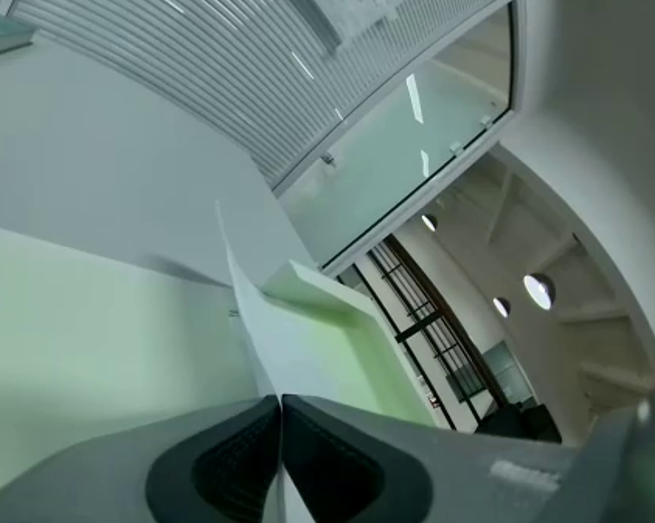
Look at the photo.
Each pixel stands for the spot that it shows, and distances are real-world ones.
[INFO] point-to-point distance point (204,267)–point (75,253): 11.9 cm
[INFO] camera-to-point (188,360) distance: 13.6 cm
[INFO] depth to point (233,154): 58.2 cm
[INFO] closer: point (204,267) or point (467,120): Point (204,267)
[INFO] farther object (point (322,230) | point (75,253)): Point (322,230)
